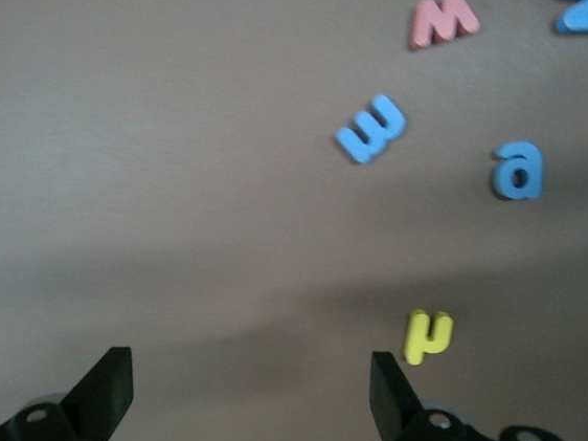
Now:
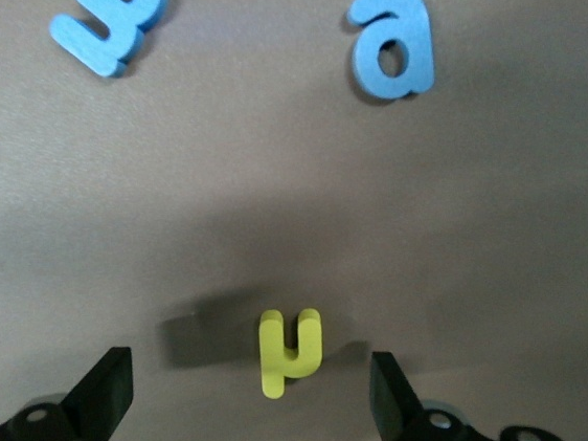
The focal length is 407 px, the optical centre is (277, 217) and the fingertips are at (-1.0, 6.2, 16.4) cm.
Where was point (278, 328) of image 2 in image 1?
[426, 320]
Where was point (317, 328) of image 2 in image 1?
[449, 324]
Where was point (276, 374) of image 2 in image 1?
[417, 349]
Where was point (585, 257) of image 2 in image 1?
out of view
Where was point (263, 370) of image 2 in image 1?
[408, 346]
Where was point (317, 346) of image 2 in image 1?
[447, 335]
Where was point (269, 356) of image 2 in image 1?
[414, 337]
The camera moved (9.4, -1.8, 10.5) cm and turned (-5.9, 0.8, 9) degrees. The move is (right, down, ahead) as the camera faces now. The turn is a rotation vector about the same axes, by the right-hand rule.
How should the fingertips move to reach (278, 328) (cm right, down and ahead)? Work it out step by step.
In image 1: (426, 320)
Lens distortion: small
With the camera's turn undone = (426, 320) rotated by (5.9, -0.8, -9) degrees = (428, 253)
Parallax in x = 428 - 278 = 150 px
Pixels from centre = 428 - 277 = 151 px
Depth = (focal length × move right - pixels from centre × move ahead) / parallax = (407 × 9.4 - 151 × 10.5) / 150 = (3825.8 - 1585.5) / 150 = 2240.3 / 150 = 14.9 cm
Right of the camera = (x - centre x) × depth / focal length = (278 - 277) × 14.9 / 407 = 0.0 cm
Down from the camera = (y - centre y) × depth / focal length = (328 - 217) × 14.9 / 407 = 4.1 cm
From the fingertips = (right, down, depth) - fingertips = (0.0, 4.1, 14.9) - (-1.0, 6.2, 16.4) = (1.0, -2.1, -1.5) cm
Between the fingers? no
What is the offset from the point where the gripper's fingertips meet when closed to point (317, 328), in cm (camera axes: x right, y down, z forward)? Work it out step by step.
In image 1: (449, 324)
Lens distortion: small
With the camera's turn undone = (449, 324) rotated by (5.9, -0.8, -9) degrees = (450, 253)
Parallax in x = 450 - 317 = 133 px
Pixels from centre = 450 - 277 = 173 px
Depth = (focal length × move right - pixels from centre × move ahead) / parallax = (407 × 9.4 - 173 × 10.5) / 133 = (3825.8 - 1816.5) / 133 = 2009.3 / 133 = 15.1 cm
Right of the camera = (x - centre x) × depth / focal length = (317 - 277) × 15.1 / 407 = 1.5 cm
Down from the camera = (y - centre y) × depth / focal length = (328 - 217) × 15.1 / 407 = 4.1 cm
From the fingertips = (right, down, depth) - fingertips = (1.5, 4.1, 15.1) - (-1.0, 6.2, 16.4) = (2.5, -2.1, -1.3) cm
Between the fingers? no
